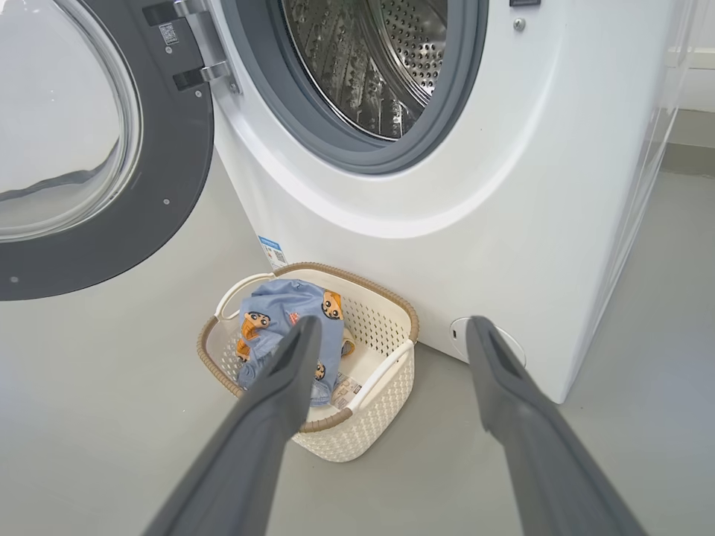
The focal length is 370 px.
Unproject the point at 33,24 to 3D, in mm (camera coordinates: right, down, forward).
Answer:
(-328, -246, 369)

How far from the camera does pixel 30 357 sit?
31.06 inches

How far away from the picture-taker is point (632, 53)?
20.7 centimetres

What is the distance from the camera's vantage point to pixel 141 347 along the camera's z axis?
74.5 cm

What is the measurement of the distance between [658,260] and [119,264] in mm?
875

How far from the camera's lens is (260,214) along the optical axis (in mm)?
652

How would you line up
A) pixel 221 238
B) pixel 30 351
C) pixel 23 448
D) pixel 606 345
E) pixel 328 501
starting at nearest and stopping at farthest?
1. pixel 328 501
2. pixel 606 345
3. pixel 23 448
4. pixel 30 351
5. pixel 221 238

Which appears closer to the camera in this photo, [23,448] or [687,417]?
[687,417]

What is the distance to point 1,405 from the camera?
69.4 centimetres

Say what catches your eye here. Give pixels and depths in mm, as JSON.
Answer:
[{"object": "washing machine door", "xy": [128, 246], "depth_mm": 519}]

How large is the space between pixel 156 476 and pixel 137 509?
4.4 cm

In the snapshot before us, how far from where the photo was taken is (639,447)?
0.407 metres

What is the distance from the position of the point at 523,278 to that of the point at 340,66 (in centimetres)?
36.5

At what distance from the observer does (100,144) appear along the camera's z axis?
44.7cm

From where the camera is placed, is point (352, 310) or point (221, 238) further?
point (221, 238)

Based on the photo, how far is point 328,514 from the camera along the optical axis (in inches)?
17.05

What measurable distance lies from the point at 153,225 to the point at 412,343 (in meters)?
0.389

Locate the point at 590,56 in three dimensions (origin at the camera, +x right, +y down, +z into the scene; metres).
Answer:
(0.150, -0.136, 0.222)
